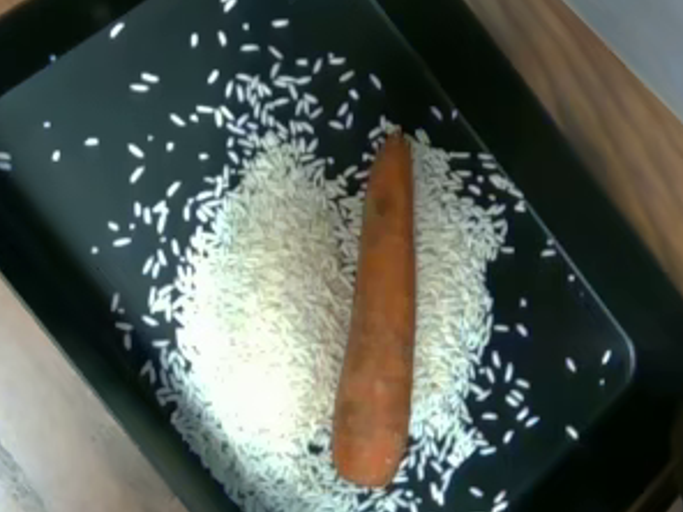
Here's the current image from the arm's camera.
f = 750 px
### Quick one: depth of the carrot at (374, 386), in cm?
Approx. 26.4 cm

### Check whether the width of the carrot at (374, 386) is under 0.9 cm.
No

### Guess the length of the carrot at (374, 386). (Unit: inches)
Approx. 5.1 in

